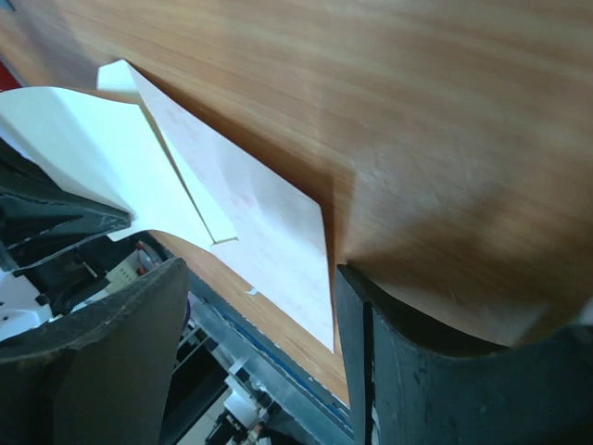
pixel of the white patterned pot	not visible
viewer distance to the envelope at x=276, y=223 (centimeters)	16.6
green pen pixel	no green pen in this image
